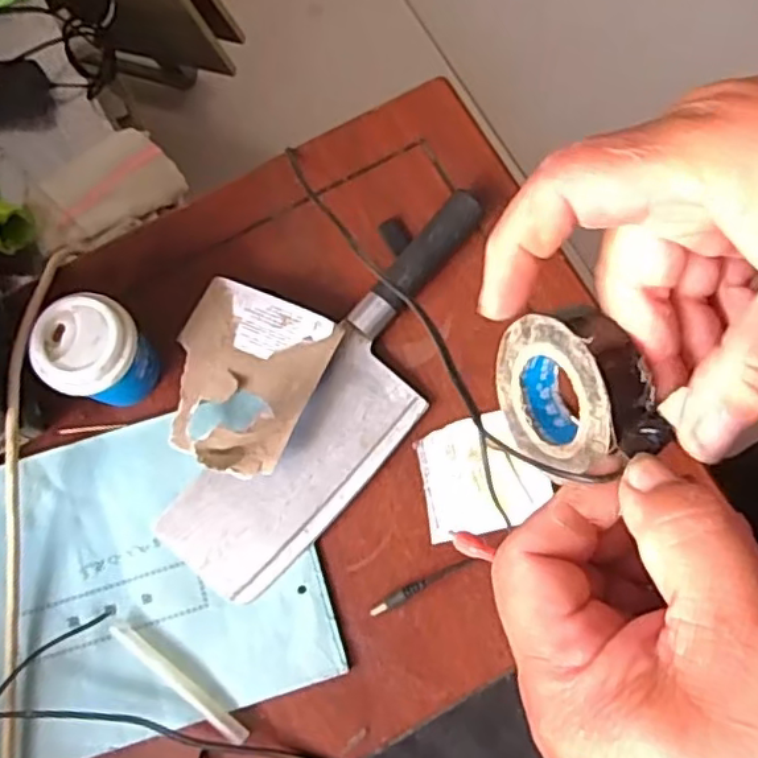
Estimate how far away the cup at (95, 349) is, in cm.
47.5
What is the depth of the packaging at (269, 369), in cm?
47.5
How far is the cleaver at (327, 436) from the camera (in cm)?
49.6
